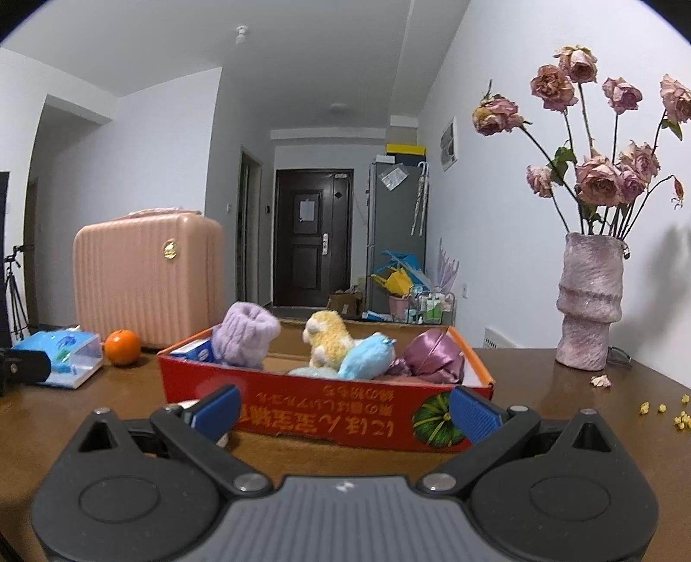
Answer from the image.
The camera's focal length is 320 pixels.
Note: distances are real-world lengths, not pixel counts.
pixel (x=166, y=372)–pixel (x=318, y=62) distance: 3.08 m
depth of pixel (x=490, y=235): 1.43 m
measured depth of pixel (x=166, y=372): 0.29 m
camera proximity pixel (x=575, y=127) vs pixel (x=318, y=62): pixel (x=575, y=127)
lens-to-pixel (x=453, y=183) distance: 2.01 m
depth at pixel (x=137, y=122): 2.31 m
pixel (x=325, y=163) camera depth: 4.42 m
